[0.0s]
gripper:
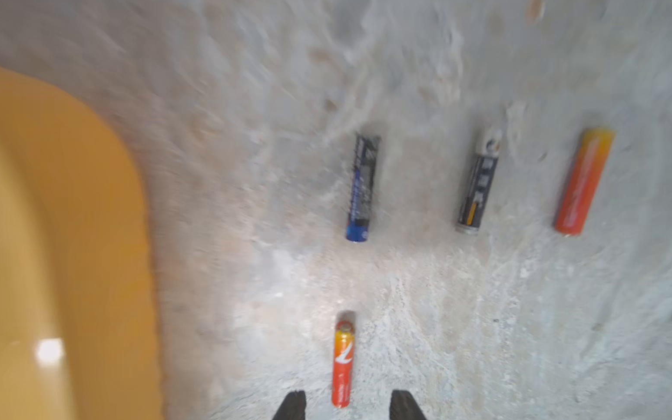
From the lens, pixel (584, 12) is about 12.1 cm away.
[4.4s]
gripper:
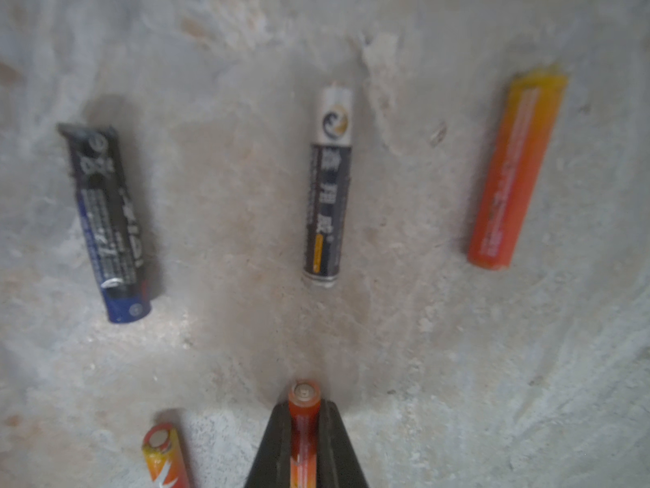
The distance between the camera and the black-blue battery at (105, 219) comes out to 5.8 cm.
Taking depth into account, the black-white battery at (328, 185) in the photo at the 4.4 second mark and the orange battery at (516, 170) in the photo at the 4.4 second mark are 4.6 cm apart.
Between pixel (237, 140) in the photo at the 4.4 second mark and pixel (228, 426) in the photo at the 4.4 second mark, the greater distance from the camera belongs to pixel (228, 426) in the photo at the 4.4 second mark.
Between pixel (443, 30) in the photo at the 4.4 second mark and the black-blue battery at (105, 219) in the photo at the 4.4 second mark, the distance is 8.6 cm.
